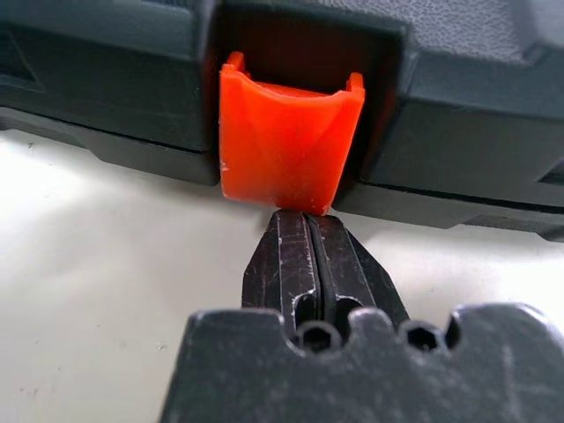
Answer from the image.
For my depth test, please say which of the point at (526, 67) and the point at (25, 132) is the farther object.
point at (25, 132)

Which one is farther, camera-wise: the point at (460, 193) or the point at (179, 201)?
point at (179, 201)

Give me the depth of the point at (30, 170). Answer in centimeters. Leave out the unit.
11.1

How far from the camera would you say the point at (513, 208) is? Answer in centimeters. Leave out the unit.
8.1

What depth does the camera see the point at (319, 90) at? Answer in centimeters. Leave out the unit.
6.9

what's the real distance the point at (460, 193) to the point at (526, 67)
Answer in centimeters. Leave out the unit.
2.8

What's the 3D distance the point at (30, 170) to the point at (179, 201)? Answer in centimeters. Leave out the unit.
4.9

